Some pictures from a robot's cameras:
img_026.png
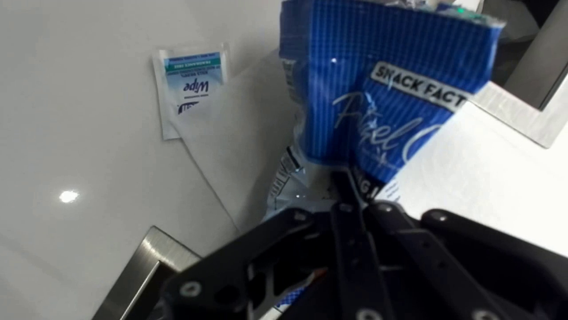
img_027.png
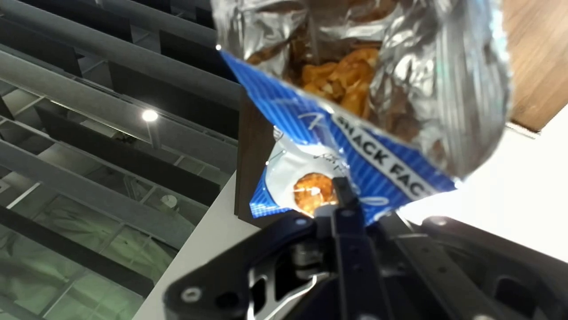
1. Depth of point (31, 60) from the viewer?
302.2 cm
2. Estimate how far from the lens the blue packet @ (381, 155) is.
12.1 cm
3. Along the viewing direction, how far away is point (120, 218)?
212.2 cm
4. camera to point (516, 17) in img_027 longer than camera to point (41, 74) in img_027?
No
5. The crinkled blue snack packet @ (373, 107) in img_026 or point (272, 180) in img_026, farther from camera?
Point (272, 180) in img_026
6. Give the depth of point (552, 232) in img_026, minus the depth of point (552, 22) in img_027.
-43.4 cm
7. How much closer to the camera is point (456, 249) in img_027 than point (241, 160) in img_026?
10.5 cm
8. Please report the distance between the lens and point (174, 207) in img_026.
21.9 cm
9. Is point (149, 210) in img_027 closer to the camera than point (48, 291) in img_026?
No
